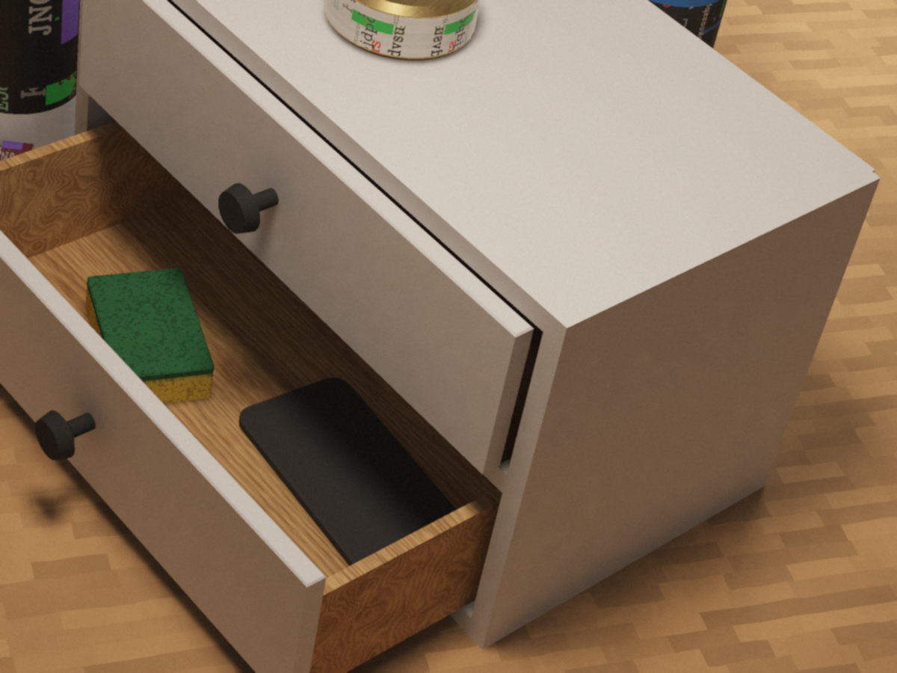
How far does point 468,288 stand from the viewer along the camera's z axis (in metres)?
1.020

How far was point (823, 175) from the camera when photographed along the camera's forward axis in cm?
110.9

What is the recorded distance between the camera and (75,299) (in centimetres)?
128.0

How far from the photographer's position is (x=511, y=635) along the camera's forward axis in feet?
3.800

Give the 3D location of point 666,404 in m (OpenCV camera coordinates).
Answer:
(0.117, 0.037, 1.112)

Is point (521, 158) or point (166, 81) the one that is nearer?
point (521, 158)

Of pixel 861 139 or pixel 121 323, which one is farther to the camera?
pixel 861 139

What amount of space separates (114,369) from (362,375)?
0.208 metres

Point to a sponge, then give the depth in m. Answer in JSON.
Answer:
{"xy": [153, 330], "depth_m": 1.231}

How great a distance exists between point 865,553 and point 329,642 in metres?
0.360

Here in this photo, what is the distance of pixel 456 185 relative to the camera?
1053mm

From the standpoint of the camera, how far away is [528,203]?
3.451 feet

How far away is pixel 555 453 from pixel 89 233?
1.340 ft

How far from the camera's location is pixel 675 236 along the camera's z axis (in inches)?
41.36

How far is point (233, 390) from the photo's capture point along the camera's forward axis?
1.243m

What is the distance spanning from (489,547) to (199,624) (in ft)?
0.544

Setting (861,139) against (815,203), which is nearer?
(815,203)

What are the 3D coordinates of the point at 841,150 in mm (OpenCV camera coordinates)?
(214, -101, 1129)
